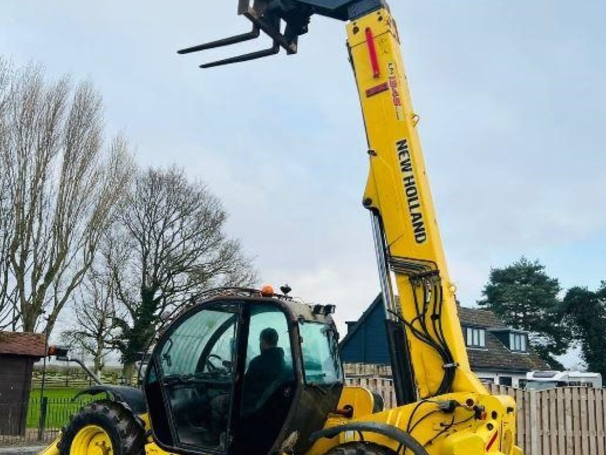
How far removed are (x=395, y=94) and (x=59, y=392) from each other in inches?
1302

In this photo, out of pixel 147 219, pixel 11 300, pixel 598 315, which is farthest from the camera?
pixel 598 315

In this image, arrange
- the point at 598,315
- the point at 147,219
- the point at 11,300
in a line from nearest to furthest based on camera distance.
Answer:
the point at 11,300, the point at 147,219, the point at 598,315

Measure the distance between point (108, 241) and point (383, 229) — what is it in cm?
2916

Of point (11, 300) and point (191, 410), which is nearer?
point (191, 410)

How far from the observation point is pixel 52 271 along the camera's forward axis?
29.0 metres

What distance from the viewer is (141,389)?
20.8ft

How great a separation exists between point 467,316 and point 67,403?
2515 centimetres

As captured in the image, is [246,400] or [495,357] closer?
[246,400]

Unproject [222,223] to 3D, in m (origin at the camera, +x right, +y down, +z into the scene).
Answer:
(-4.20, -0.22, 35.95)

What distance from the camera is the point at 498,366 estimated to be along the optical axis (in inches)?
1449

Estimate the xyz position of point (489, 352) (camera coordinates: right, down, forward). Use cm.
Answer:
(987, 665, 3728)

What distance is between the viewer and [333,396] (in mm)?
6151

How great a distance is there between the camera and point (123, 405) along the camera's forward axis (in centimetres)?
635

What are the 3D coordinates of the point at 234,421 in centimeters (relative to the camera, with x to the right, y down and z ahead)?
(-57, 160, 566)

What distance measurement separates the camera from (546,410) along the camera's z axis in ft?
36.3

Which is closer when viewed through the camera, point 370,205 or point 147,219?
point 370,205

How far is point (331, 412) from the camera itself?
6300 millimetres

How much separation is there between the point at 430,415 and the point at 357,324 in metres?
32.3

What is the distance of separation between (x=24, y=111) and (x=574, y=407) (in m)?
25.1

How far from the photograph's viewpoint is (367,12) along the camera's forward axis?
627 cm

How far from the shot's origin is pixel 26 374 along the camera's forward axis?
1678 centimetres

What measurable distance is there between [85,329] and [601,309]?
36297mm
